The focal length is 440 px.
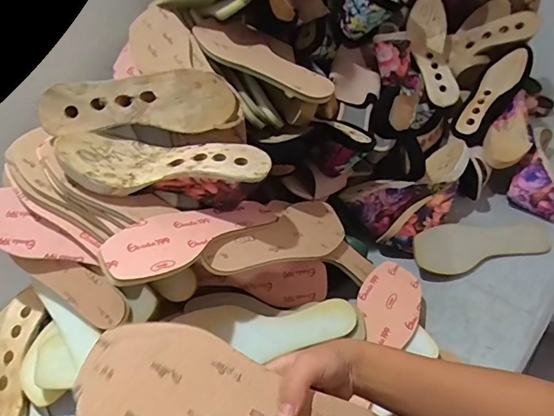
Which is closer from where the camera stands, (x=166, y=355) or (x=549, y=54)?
(x=166, y=355)

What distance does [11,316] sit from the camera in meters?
0.632

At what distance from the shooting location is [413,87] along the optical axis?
782 millimetres

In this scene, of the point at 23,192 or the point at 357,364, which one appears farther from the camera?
the point at 23,192

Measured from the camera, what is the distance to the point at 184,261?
1.548 ft

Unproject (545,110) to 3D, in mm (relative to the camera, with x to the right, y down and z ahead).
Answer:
(621, -225, 1010)

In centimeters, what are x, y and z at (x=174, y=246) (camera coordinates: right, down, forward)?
(-11.4, 4.3, 48.7)

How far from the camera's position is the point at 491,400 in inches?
13.78

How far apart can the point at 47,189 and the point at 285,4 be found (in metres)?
0.427

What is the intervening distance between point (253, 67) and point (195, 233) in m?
0.241

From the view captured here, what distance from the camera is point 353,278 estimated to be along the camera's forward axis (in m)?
0.654

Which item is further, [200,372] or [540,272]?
[540,272]

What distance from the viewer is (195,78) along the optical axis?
0.554 m

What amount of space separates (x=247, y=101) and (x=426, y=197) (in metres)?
0.344

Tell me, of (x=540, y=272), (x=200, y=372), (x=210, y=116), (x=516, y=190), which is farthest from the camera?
(x=516, y=190)

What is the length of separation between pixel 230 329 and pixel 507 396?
32.5cm

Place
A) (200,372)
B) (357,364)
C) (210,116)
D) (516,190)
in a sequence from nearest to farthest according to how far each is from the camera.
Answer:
(200,372) → (357,364) → (210,116) → (516,190)

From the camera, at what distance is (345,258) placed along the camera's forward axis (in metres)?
0.647

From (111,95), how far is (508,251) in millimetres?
652

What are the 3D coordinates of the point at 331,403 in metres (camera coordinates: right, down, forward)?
(0.043, 0.155, 0.348)

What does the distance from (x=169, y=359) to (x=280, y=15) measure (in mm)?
511

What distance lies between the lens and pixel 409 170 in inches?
29.08

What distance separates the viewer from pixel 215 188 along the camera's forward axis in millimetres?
531
